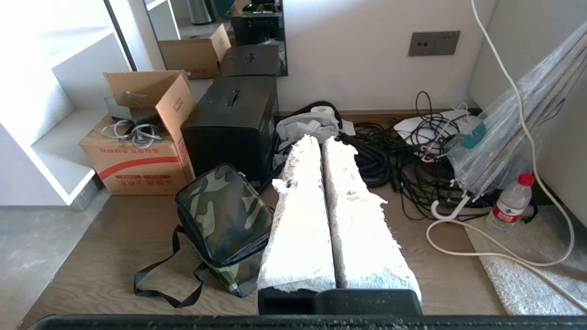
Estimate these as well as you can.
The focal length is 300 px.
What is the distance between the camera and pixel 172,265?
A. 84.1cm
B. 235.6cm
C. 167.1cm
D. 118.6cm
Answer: A
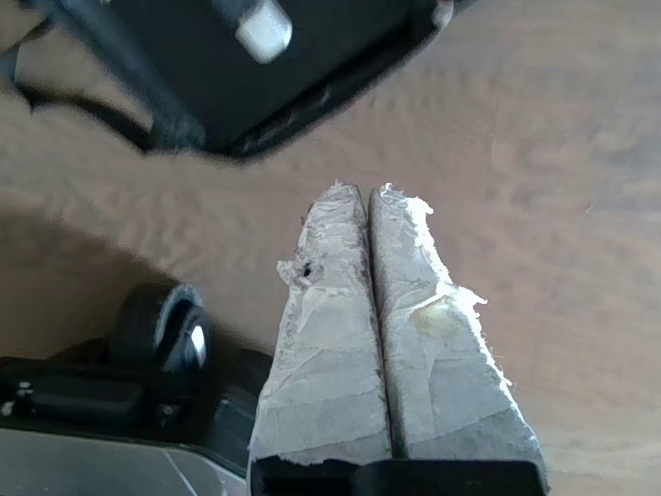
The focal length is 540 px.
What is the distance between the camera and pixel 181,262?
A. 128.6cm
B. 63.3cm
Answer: B
